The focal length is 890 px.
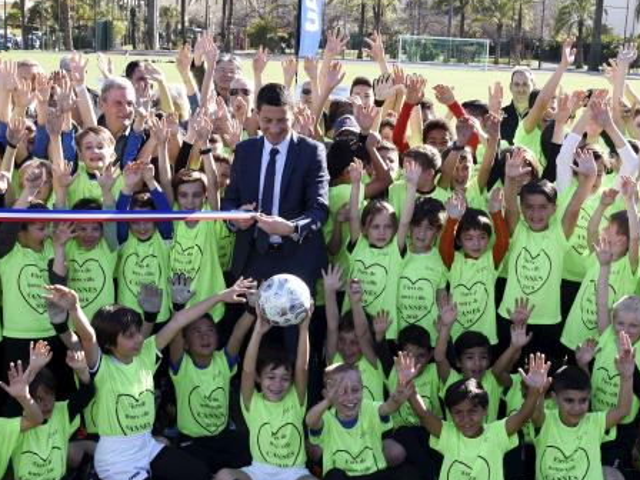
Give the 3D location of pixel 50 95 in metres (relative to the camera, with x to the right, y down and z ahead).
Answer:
(-2.23, -1.20, 7.35)

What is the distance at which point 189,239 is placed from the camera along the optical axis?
557 centimetres

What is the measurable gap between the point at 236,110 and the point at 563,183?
8.53 ft

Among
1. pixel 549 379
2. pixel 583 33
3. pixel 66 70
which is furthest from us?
pixel 583 33

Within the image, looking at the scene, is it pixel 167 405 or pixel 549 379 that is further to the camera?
pixel 167 405

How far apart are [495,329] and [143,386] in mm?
2138

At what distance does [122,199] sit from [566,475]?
3028 mm

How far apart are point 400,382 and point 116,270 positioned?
201cm

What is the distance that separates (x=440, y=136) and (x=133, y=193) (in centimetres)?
233

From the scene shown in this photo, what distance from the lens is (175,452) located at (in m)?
4.92

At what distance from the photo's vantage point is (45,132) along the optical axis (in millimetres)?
6633

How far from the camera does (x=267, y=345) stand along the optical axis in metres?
5.18

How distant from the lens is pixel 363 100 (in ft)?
24.0

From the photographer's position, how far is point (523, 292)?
5.42 meters

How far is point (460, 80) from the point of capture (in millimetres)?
38877

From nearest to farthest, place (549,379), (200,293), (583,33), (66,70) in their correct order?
(549,379) → (200,293) → (66,70) → (583,33)

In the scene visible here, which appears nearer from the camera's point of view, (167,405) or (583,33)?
(167,405)

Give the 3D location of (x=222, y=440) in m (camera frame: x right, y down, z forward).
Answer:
(-0.57, 1.16, 5.17)

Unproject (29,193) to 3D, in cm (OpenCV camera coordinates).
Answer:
(-173, -28, 530)

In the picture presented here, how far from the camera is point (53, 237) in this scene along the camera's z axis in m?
5.15

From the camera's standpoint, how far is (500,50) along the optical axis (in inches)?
2724

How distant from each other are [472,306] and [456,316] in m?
0.15

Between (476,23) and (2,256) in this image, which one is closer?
(2,256)
